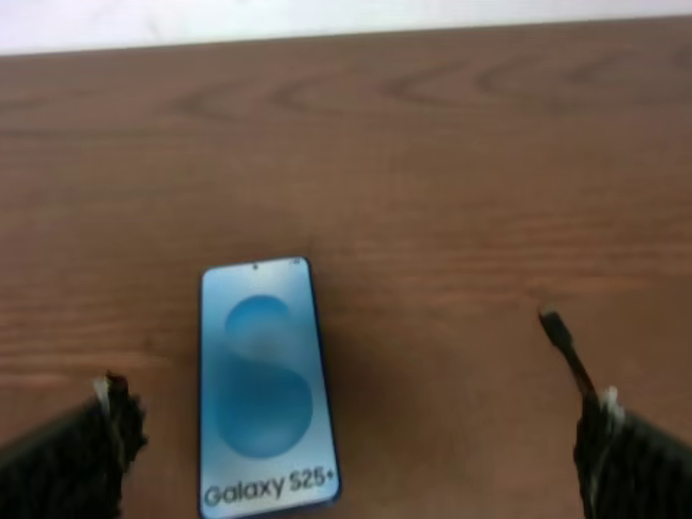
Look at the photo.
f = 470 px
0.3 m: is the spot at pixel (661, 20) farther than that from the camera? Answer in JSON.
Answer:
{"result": true}
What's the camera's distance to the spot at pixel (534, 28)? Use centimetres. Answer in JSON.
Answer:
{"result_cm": 52.8}
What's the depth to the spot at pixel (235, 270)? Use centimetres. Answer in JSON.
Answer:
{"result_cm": 32.2}
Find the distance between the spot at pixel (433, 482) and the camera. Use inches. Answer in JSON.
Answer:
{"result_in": 10.2}
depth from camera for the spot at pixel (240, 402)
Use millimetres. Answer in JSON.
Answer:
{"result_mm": 273}
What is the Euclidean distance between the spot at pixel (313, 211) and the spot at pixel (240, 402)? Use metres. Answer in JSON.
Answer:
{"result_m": 0.156}
